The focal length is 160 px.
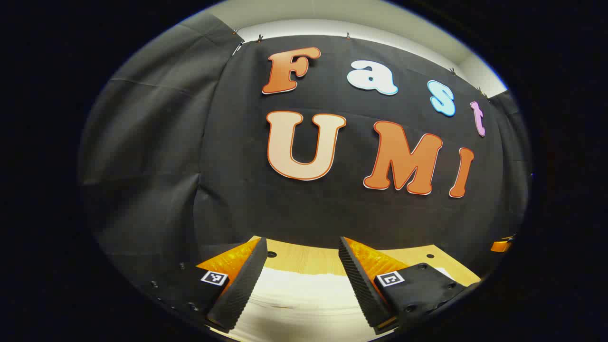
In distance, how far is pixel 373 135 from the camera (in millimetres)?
561

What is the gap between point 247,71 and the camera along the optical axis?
63.6cm

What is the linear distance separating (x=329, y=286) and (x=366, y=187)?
486 mm

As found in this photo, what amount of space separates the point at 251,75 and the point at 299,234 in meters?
1.023

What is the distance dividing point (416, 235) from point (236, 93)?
4.332ft

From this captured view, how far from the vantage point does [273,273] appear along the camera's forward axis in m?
0.477

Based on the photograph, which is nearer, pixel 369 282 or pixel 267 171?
pixel 369 282

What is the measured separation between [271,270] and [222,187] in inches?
19.03

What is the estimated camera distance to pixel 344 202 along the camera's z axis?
25.34 inches

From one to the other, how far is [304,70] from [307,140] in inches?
17.75

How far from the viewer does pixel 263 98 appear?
2.124 ft

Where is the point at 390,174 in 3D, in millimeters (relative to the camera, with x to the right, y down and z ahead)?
(372, 2, 573)

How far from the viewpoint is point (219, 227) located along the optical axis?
0.684 metres

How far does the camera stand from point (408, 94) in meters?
0.496

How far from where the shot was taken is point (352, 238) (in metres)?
0.677

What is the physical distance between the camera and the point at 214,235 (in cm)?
66.1

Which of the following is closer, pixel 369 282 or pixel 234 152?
pixel 369 282

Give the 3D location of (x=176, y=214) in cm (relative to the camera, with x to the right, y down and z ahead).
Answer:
(-59.0, 21.3, 49.7)

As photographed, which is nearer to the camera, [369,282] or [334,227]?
[369,282]

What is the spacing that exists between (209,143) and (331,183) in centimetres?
61.4

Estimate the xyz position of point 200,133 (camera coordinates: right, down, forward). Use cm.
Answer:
(-51.2, -22.8, 60.7)
